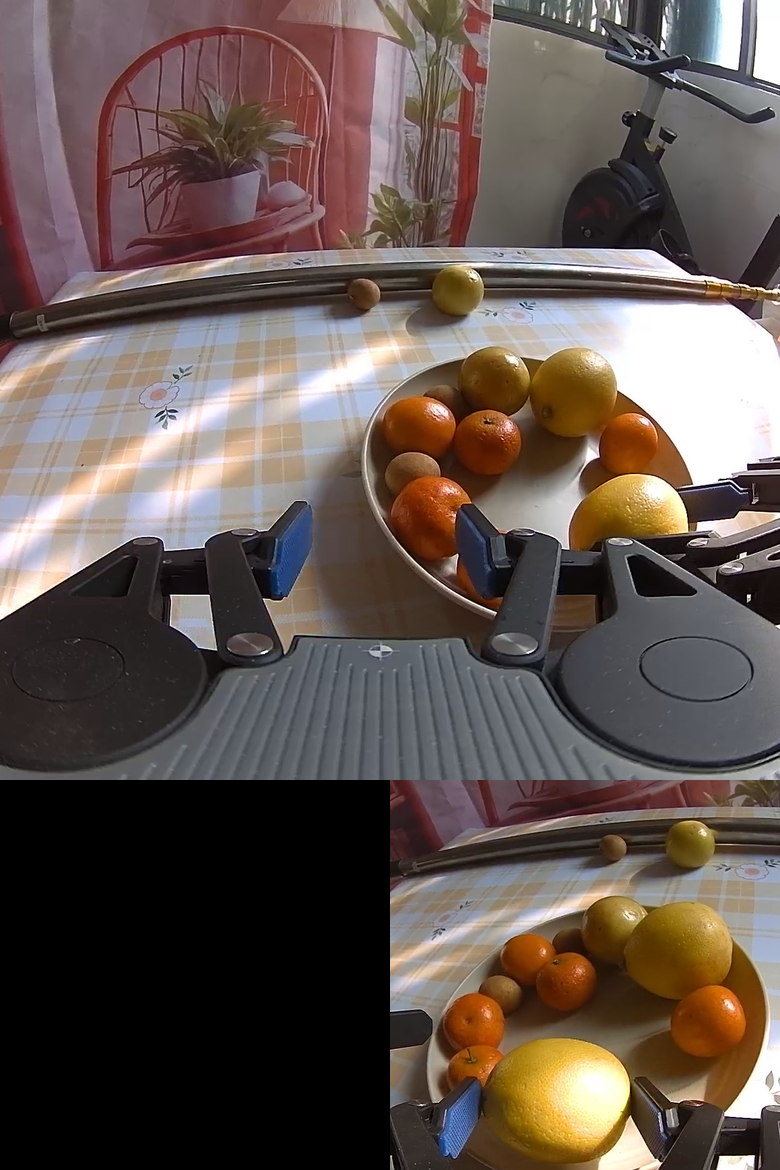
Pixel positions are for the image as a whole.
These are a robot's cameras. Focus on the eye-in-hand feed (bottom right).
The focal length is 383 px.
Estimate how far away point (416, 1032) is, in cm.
18.9
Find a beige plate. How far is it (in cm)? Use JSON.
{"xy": [748, 968], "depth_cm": 19.1}
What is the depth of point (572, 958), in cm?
23.1
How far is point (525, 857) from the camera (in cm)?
45.9
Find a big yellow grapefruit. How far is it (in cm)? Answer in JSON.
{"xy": [557, 1099], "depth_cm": 12.1}
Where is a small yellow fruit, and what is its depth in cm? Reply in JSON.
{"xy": [690, 844], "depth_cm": 30.9}
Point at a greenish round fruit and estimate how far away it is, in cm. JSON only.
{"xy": [612, 930], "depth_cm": 22.9}
